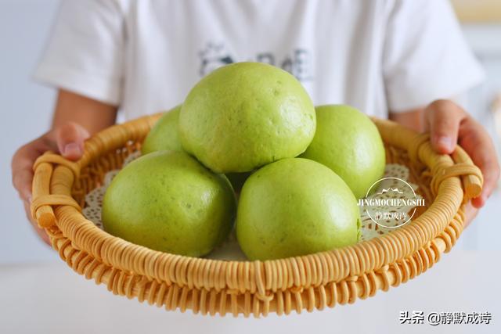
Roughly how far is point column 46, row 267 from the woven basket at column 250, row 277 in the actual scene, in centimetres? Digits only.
27
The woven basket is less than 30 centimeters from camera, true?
No
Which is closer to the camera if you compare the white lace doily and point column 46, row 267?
white lace doily
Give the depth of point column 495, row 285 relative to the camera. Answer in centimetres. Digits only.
63
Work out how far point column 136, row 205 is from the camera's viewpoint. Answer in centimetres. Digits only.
53
